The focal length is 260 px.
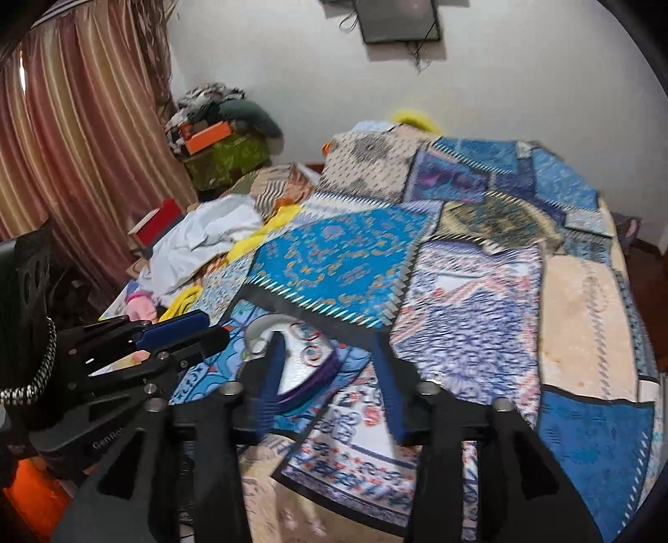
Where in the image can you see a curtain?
(75, 146)

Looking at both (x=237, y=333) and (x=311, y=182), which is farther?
(x=311, y=182)

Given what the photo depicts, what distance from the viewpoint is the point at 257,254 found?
0.38 metres

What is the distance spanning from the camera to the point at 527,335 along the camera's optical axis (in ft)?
0.59

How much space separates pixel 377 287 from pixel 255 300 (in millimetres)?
153

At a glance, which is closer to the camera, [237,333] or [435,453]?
[435,453]

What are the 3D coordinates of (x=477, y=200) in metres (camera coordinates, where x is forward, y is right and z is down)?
(0.398, 0.278, -0.139)

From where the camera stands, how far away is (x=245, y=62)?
122.0cm

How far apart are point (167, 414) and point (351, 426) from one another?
145mm

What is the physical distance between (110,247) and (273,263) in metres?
1.59

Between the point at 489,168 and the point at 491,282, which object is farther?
the point at 489,168

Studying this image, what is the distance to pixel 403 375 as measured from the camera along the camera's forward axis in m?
0.09

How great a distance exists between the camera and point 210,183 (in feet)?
5.01

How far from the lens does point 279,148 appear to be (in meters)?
1.68

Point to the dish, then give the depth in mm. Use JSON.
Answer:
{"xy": [305, 368], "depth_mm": 231}

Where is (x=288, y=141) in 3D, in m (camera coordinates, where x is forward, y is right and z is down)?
(1.602, -0.253, -0.934)

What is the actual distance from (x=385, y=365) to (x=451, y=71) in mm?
1440

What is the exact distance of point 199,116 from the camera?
121.5 cm

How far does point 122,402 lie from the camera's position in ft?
0.27
